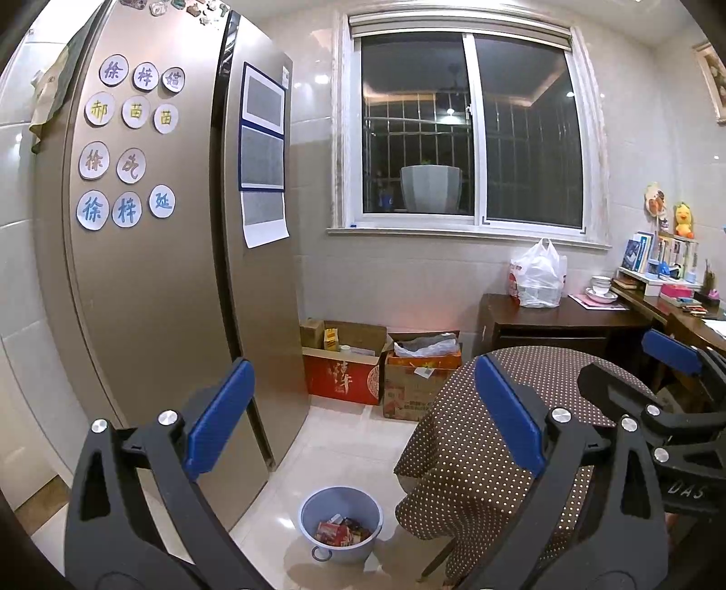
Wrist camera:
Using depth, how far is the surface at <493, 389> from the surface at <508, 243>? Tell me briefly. Estimated: 1.42 m.
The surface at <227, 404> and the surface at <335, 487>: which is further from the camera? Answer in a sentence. The surface at <335, 487> is the more distant one.
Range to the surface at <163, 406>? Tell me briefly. 0.50 m or so.
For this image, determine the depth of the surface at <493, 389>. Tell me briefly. 0.10 m from the camera.
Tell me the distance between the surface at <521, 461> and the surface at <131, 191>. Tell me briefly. Approximately 0.67 m.
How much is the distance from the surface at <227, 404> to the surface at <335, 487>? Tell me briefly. Straight line: 0.86 m.
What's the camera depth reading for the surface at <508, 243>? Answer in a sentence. The surface at <508, 243> sits about 1.31 m away.
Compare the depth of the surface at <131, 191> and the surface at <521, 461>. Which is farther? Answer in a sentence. The more distant is the surface at <131, 191>.
